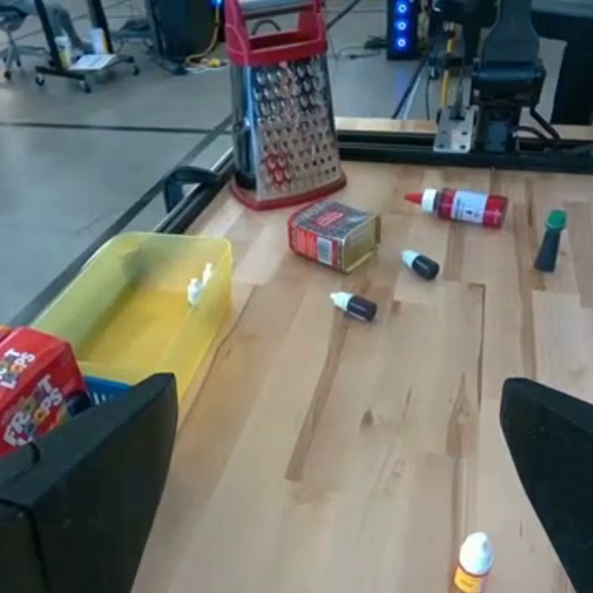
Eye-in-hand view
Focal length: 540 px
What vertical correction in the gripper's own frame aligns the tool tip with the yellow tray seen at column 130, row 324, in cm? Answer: 12.3 centimeters down
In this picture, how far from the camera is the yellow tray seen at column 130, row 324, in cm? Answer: 47.5 centimeters
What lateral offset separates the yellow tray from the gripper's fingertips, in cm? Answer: 15.4 centimeters to the left
